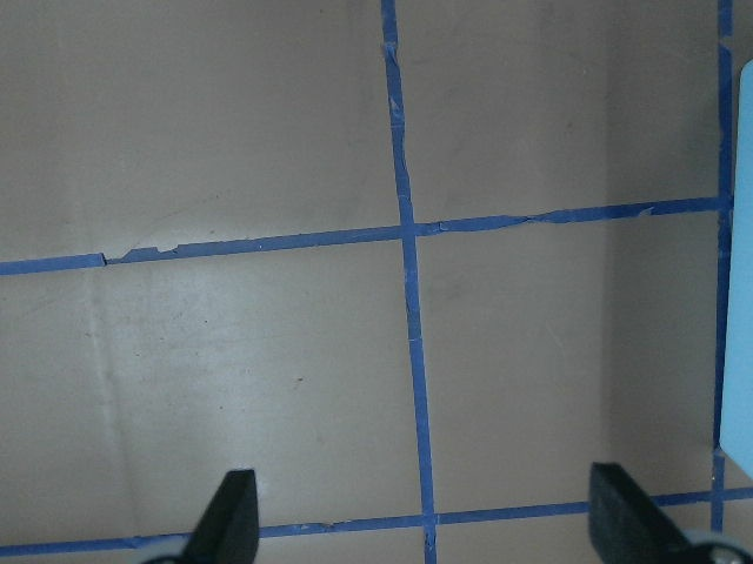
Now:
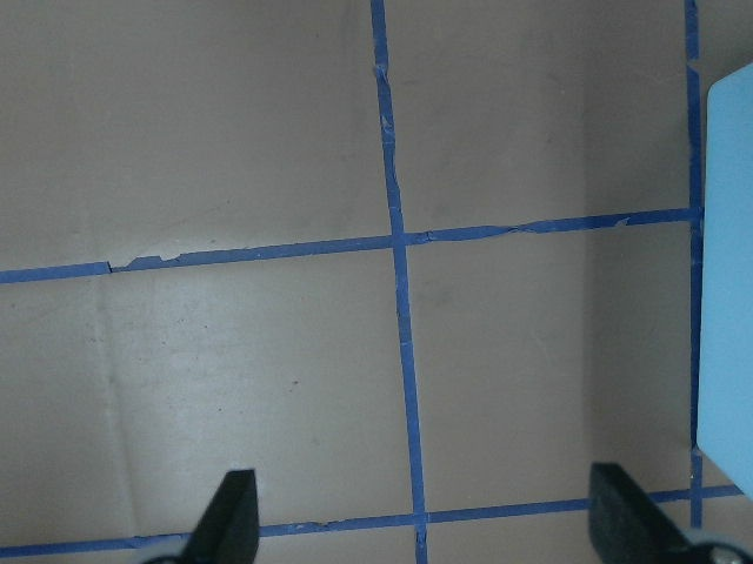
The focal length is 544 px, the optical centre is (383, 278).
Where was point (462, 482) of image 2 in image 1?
[474, 483]
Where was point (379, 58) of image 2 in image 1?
[388, 35]
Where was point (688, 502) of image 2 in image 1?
[709, 504]
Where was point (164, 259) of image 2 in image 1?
[161, 250]
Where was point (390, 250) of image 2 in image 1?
[398, 242]
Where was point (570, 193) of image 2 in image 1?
[590, 180]
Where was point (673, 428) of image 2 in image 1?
[695, 428]
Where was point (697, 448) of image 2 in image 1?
[719, 448]
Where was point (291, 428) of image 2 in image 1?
[295, 426]
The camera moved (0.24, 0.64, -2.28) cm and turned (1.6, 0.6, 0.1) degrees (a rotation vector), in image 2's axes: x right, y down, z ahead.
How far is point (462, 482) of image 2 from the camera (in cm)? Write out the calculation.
In image 1: (474, 483)
Lens distortion: small
Corrected for the turn = (474, 483) rotated by (-1.6, -0.6, -0.1) degrees = (469, 500)
Disparity in y = 500 - 482 = 18 px
Pixels from centre = 500 - 278 = 222 px
Depth = (focal length * move down - pixels from centre * move ahead) / disparity = (544 * 0.64 - 222 * (-2.28)) / 18 = (348.16 - (-506.16)) / 18 = 854.32 / 18 = 47.5 cm
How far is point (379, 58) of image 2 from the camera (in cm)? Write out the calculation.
In image 1: (388, 35)
Lens distortion: small
Corrected for the turn = (388, 35) rotated by (-1.6, -0.6, -0.1) degrees = (382, 53)
Disparity in y = 53 - 58 = -5 px, too small to triangulate
Depth: about 41.3 cm
